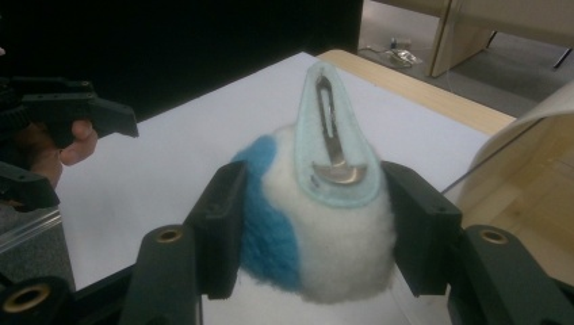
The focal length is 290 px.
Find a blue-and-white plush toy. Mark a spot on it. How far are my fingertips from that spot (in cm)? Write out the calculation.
Where the fingertips would meet: at (309, 185), depth ≈ 11.2 cm
Blue-and-white plush toy: at (320, 230), depth ≈ 7.0 cm
Forward = object depth - fingertip depth = 7.0 - 11.2 = -4.2 cm
Right of the fingertips ≈ -0.1 cm
Down from the fingertips ≈ 0.8 cm
Straight-line distance = √(forward² + right² + down²) = √((-4.2)² + (-0.1)² + 0.8²) = 4.3 cm
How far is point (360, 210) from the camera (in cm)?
7.4
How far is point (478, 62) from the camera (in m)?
1.98
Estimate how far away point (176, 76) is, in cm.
78.9
